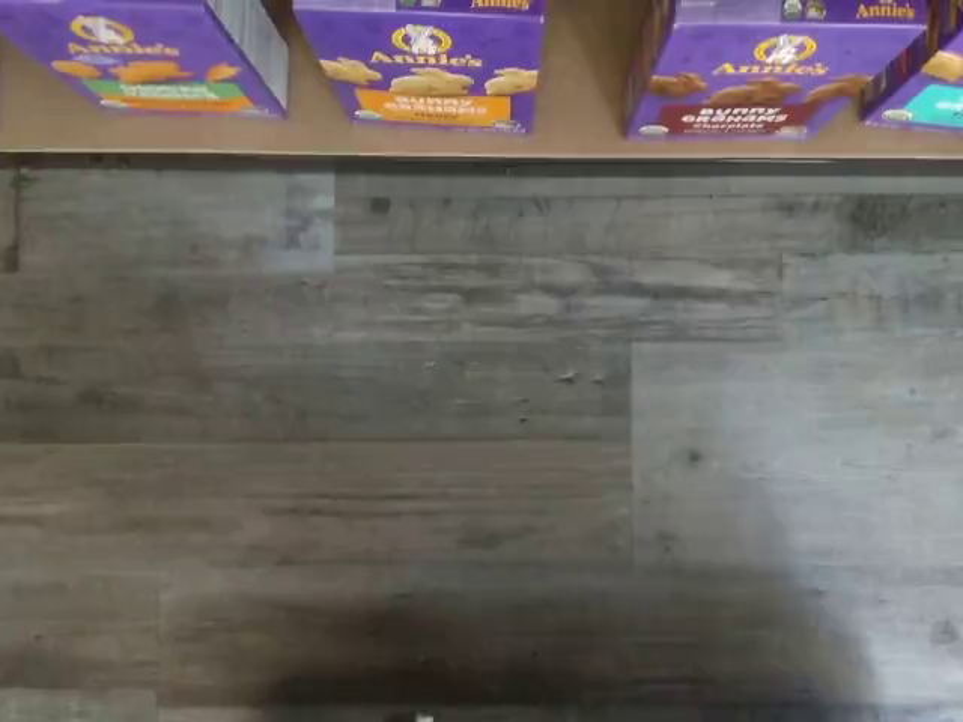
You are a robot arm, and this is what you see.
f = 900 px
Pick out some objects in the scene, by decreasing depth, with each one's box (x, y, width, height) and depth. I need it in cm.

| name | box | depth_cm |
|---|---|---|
| purple cracker box | [864, 0, 99, 131] | 61.2 |
| purple cracker box | [0, 0, 289, 116] | 56.6 |
| purple cracker box | [295, 0, 250, 132] | 55.2 |
| purple cracker box | [627, 0, 300, 140] | 54.5 |

